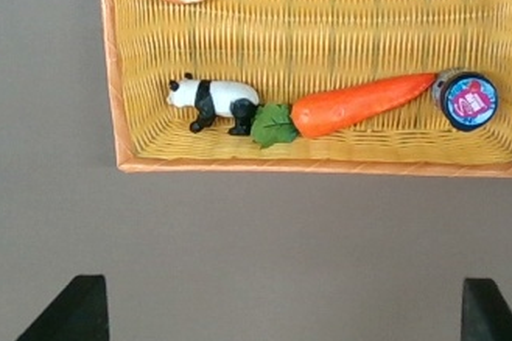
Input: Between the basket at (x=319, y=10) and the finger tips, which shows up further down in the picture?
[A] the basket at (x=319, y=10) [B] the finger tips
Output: B
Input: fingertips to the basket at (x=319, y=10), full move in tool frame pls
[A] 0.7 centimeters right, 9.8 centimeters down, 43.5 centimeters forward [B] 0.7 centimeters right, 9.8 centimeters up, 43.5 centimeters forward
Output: B
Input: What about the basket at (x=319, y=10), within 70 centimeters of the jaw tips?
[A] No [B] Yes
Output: B
